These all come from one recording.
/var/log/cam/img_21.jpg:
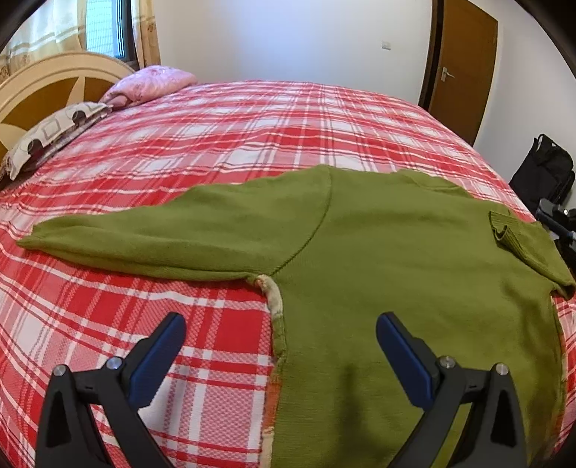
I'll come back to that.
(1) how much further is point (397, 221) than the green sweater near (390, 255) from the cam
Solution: 35 mm
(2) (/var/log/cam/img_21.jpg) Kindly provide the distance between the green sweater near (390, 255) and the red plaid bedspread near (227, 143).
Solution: 331 mm
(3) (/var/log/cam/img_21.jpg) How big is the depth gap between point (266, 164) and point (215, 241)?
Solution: 125 mm
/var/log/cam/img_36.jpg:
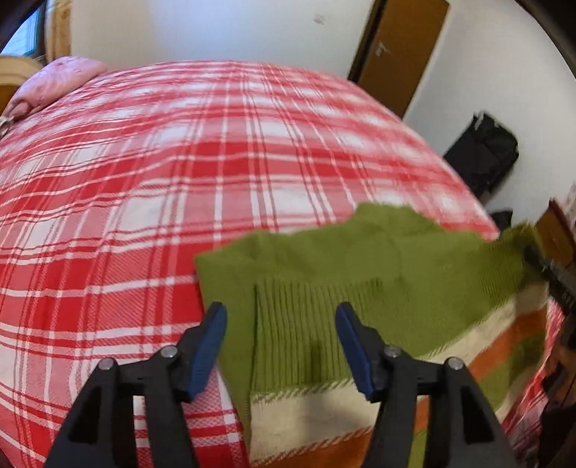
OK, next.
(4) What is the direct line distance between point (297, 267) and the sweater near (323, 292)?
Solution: 30 mm
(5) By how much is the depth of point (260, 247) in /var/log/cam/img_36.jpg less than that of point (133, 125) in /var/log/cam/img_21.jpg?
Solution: 351 mm
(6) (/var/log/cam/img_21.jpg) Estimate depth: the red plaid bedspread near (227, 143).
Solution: 382 mm
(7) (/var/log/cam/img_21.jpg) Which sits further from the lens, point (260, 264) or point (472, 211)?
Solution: Point (472, 211)
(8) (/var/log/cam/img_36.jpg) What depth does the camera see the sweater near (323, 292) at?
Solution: 165 mm
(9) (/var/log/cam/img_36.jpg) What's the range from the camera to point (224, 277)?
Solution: 159 mm
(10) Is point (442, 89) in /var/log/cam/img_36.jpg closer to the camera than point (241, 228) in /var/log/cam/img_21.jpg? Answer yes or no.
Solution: No
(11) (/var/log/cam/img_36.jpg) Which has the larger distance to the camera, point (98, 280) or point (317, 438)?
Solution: Point (98, 280)
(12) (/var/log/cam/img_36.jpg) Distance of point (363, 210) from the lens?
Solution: 263 mm
